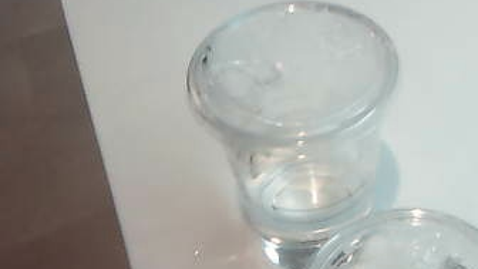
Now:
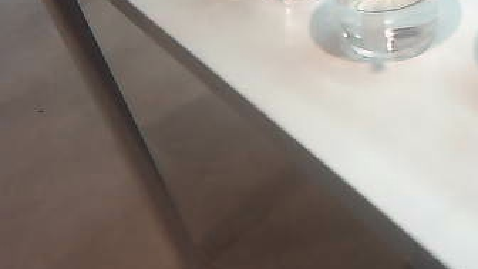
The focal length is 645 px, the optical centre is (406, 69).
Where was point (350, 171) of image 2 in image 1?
out of view
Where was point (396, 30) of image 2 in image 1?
out of view
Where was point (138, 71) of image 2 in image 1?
hidden
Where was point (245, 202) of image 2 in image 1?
hidden
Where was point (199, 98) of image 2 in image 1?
hidden
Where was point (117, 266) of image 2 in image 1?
hidden
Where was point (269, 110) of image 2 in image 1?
out of view
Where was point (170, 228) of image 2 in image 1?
hidden
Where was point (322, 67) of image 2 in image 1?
out of view
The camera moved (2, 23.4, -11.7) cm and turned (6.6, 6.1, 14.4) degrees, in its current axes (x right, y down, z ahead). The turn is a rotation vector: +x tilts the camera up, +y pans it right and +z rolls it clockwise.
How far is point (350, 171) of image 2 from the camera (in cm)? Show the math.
In image 1: out of view, so can't triangulate
Depth ≈ 32.7 cm
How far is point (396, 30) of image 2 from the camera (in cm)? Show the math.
In image 1: out of view, so can't triangulate
Depth ≈ 38.6 cm
